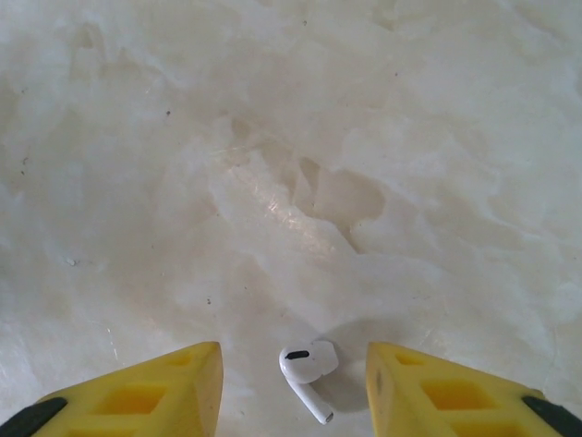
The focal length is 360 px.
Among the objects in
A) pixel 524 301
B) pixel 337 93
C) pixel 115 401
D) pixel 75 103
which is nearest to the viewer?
pixel 115 401

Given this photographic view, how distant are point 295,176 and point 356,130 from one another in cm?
3.2

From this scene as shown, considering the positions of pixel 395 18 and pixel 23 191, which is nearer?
pixel 395 18

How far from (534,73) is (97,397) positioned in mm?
176

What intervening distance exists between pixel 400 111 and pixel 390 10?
45mm

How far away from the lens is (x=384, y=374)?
77 millimetres

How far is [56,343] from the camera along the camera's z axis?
0.556ft

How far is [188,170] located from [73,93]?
2.98 inches

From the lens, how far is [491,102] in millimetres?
143

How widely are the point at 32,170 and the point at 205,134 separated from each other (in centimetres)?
9.3

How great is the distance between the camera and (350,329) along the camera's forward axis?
5.73 inches

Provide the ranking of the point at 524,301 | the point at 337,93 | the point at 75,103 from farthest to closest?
the point at 75,103
the point at 337,93
the point at 524,301

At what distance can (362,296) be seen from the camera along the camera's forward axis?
0.146m

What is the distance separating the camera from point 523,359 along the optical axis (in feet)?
0.436

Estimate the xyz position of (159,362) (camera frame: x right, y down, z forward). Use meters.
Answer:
(-0.029, 0.031, 0.078)

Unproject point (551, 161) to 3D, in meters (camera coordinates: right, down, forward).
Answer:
(0.100, -0.022, 0.137)

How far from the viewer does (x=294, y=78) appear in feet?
0.523

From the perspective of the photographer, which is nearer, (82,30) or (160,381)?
(160,381)

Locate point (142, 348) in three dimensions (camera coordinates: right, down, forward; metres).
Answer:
(-0.066, 0.058, 0.161)

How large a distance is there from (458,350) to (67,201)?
18.6 centimetres

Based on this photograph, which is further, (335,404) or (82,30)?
(82,30)

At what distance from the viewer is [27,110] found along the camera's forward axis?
18.4 cm

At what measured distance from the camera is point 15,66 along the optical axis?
188 mm
